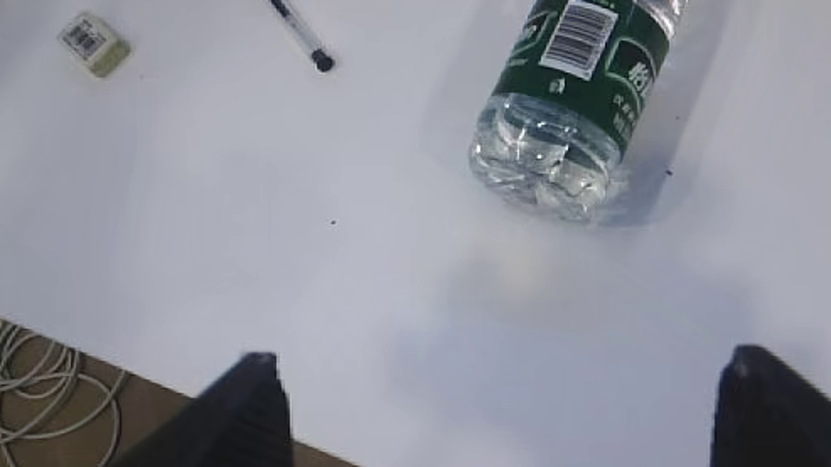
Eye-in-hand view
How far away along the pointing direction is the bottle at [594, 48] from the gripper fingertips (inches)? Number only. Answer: 9
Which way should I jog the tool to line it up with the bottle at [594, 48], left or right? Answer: right
